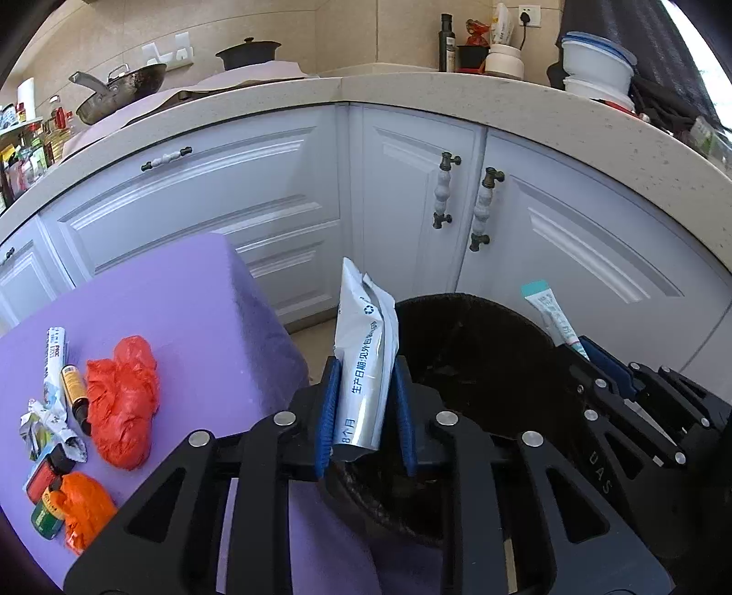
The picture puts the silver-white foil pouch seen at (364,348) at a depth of 4.7 inches.
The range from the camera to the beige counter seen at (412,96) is 13.3 inches.
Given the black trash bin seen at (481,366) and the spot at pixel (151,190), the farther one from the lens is the spot at pixel (151,190).
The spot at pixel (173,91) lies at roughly 14.9 inches from the camera.
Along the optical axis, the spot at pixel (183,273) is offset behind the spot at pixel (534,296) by 3.0 inches.
